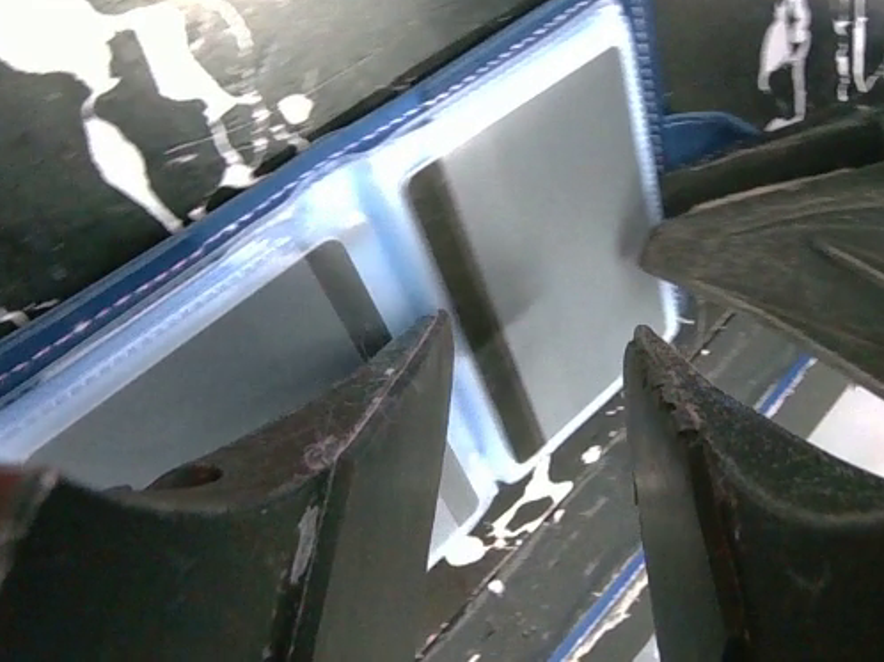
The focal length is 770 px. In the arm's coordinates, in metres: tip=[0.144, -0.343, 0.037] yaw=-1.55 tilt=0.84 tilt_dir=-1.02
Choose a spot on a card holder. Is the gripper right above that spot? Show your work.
Card holder: at (471, 208)
Going straight down, the gripper lands at: (482, 305)
Gap right in the picture ≈ -0.002 m
Gap up in the picture ≈ 0.022 m
Picture right, in the arm's axes = (cos(yaw), sin(yaw)) = (cos(-1.55), sin(-1.55)) = (0.021, -1.000)
Picture up, in the arm's axes = (-sin(yaw), cos(yaw)) = (1.000, 0.021)
Move = gap right × picture right + gap up × picture up = -0.002 × (0.021, -1.000) + 0.022 × (1.000, 0.021) = (0.022, 0.002) m
Target = tip + move = (0.144, -0.343) + (0.022, 0.002) = (0.166, -0.341) m
Distance to move = √(0.022² + 0.002²) = 0.022 m
Lined up (within 0.02 m)? 0.022 ≥ 0.02, so no
